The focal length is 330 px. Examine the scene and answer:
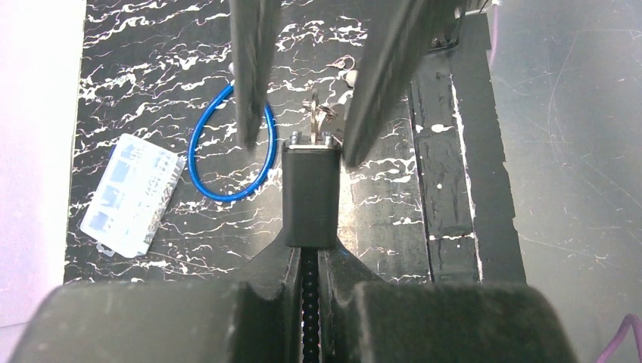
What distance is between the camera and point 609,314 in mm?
406

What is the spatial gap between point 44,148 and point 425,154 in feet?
2.455

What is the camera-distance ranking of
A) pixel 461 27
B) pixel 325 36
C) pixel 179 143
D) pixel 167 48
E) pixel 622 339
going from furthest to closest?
pixel 167 48 → pixel 179 143 → pixel 325 36 → pixel 461 27 → pixel 622 339

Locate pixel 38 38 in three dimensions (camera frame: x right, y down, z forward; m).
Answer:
(-0.585, -0.311, 0.686)

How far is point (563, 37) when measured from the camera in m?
0.476

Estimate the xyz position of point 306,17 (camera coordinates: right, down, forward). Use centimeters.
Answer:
(-1.5, -31.0, 60.1)

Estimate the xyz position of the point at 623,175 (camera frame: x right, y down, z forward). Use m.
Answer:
(0.408, -0.012, 0.427)

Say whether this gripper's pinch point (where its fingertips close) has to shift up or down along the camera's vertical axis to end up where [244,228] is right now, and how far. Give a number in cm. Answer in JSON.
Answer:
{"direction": "down", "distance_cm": 5.7}

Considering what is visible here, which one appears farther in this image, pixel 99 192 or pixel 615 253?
pixel 99 192

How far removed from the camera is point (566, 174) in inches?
17.51

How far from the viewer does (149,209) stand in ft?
1.940

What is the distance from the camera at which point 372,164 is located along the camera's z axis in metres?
0.521

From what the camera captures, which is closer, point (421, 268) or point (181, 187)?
point (421, 268)

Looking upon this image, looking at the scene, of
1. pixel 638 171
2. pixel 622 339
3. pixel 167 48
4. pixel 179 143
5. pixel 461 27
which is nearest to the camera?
pixel 622 339

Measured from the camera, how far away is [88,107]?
2.343 feet

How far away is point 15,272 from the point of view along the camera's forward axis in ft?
1.958

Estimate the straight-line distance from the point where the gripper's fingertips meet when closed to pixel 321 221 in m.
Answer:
0.052

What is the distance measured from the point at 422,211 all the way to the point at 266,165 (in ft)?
0.866

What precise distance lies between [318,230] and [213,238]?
51.5cm

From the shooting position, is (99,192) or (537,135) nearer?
(537,135)

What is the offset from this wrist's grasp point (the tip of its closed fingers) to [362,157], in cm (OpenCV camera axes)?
(1.6, -2.6, -5.2)

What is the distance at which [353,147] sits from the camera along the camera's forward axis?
0.095 meters

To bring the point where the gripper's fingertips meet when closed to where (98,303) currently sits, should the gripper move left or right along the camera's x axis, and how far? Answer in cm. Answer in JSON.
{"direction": "left", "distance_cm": 1.9}

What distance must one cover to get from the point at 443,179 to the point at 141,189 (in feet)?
1.711

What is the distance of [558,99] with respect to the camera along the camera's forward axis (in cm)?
46.4

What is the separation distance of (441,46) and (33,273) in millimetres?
850

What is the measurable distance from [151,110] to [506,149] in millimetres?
647
